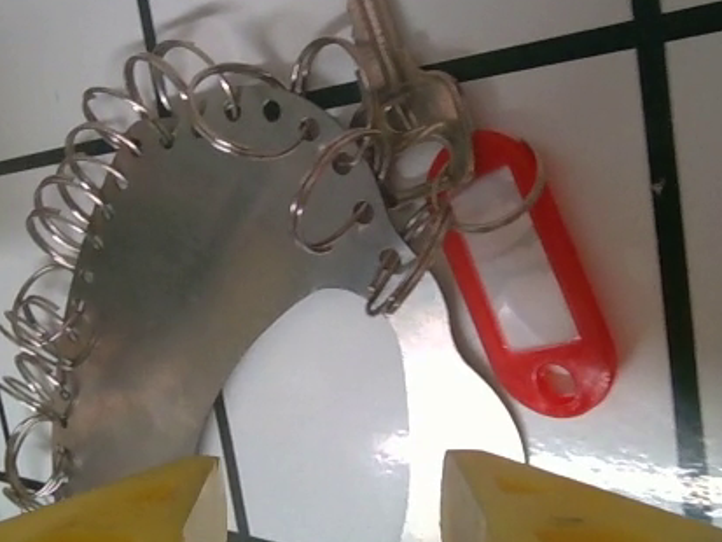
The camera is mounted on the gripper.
**Find a red plastic tag. Give the pixel, then the depth in centimetres.**
[528, 271], 11.7 centimetres

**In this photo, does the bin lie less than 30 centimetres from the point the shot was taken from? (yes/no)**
Not in frame

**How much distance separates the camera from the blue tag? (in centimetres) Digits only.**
Not visible

